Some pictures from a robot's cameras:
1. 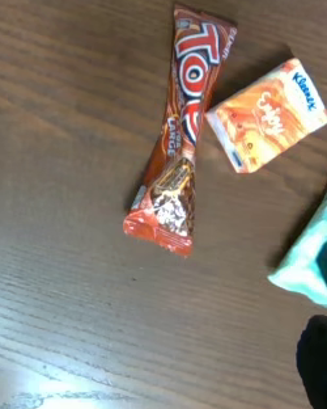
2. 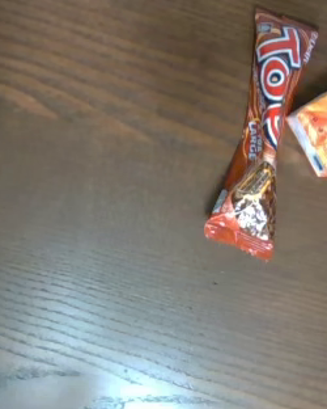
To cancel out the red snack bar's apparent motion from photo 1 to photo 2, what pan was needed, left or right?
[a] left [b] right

[b]

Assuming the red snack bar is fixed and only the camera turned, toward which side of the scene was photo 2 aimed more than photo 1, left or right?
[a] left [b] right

[a]

